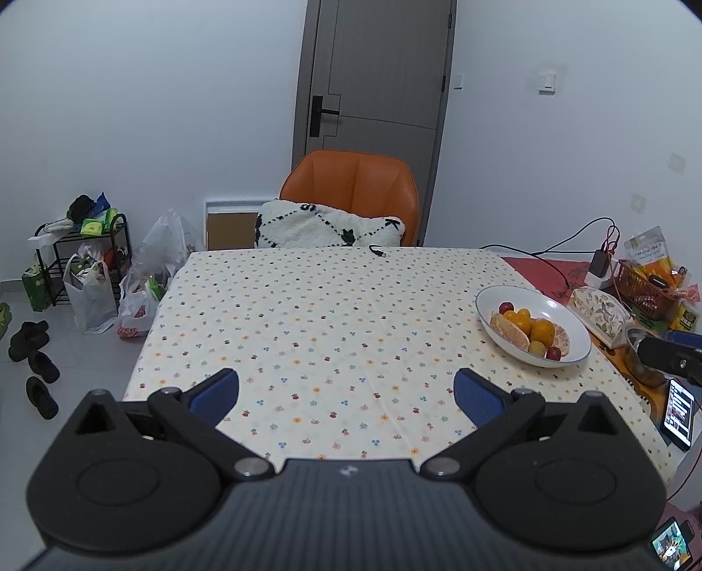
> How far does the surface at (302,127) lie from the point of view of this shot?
62.6 inches
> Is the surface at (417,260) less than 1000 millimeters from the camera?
yes
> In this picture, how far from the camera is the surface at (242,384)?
13.2 inches
